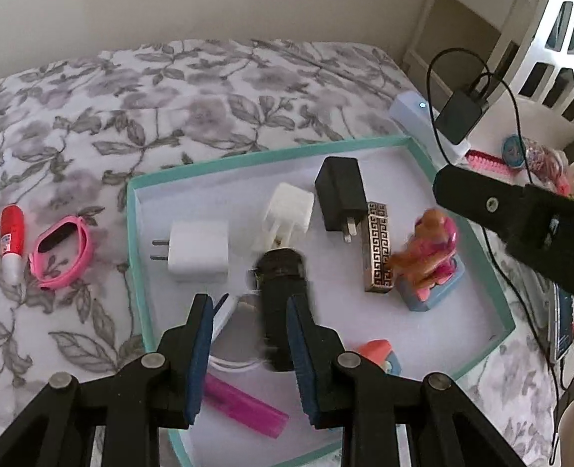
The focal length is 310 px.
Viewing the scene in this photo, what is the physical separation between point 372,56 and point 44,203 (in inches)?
20.70

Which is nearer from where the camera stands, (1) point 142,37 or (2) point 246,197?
(2) point 246,197

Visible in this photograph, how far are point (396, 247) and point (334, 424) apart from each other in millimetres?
216

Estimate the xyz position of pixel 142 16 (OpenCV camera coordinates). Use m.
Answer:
(-0.217, -0.346, 0.357)

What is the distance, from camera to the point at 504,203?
88 mm

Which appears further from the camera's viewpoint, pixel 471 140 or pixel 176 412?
pixel 471 140

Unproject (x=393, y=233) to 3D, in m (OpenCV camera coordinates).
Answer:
(0.098, 0.000, 0.272)

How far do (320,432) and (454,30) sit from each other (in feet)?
2.007

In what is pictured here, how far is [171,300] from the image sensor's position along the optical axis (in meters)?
0.205

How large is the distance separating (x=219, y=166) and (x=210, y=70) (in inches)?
7.54

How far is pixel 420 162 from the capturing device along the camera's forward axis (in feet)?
0.997

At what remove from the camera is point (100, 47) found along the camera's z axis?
1.216 ft

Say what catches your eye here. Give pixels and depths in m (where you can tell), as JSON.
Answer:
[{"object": "magenta stick", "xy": [243, 406], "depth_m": 0.172}, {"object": "black toy car", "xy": [284, 311]}, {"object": "black charger", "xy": [340, 191], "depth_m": 0.233}, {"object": "teal-rimmed white tray", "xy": [135, 231], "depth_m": 0.205}, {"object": "patterned bar", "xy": [377, 246], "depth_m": 0.242}, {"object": "pink wristband", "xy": [63, 246], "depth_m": 0.206}]

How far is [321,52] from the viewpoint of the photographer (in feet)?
1.397

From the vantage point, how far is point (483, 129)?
36.8 centimetres

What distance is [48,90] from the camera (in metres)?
0.291

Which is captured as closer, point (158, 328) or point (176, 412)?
point (176, 412)

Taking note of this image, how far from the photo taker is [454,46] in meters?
0.419
